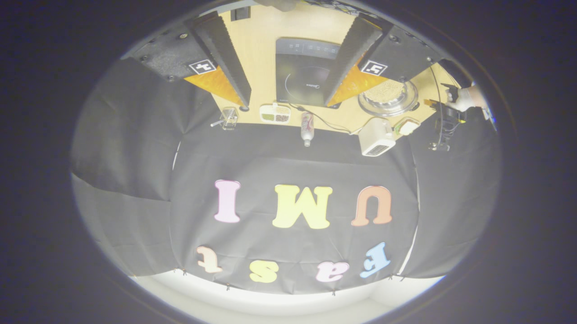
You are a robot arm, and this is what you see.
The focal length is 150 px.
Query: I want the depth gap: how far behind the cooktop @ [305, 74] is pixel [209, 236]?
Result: 320 mm
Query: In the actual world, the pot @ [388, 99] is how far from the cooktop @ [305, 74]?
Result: 394 mm
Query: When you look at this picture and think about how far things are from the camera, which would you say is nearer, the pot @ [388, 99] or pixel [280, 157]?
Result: the pot @ [388, 99]
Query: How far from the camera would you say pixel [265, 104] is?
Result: 660 mm
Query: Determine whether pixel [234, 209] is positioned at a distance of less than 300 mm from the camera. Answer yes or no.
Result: no
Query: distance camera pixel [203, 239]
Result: 719 mm
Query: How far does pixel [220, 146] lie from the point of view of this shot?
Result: 900 mm
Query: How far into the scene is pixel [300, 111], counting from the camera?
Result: 716 mm
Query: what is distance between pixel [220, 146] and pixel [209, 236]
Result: 701 mm
